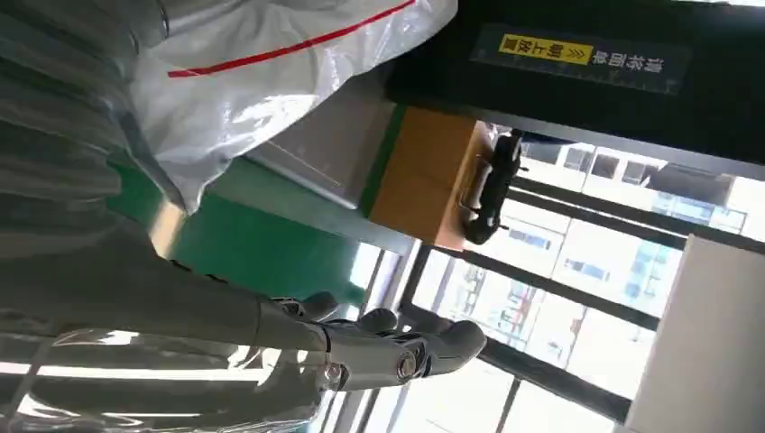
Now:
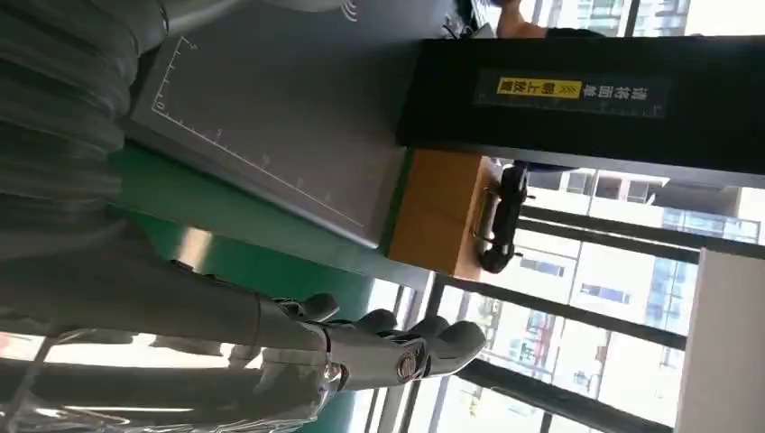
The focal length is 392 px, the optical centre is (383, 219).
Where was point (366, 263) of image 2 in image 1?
[345, 224]
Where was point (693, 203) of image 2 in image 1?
[685, 189]
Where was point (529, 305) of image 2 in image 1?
[512, 276]
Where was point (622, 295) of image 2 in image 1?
[603, 273]
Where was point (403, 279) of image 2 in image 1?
[385, 243]
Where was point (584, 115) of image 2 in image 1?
[590, 84]
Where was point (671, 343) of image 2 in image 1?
[644, 323]
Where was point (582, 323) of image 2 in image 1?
[561, 297]
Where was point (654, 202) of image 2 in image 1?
[648, 185]
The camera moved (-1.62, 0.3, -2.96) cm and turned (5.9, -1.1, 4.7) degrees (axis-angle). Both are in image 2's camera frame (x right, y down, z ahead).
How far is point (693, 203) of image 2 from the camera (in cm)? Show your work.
In image 1: (685, 189)
Lens distortion: small
Corrected for the turn = (685, 189) rotated by (-5.9, 1.1, -4.7) degrees = (693, 204)
Disparity in y = 204 - 203 = 1 px, too small to triangulate
Estimated depth: about 290.8 cm
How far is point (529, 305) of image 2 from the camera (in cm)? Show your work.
In image 1: (512, 276)
Lens distortion: small
Corrected for the turn = (512, 276) rotated by (-5.9, 1.1, -4.7) degrees = (529, 307)
Disparity in y = 307 - 305 = 2 px, too small to triangulate
Estimated depth: about 297.1 cm
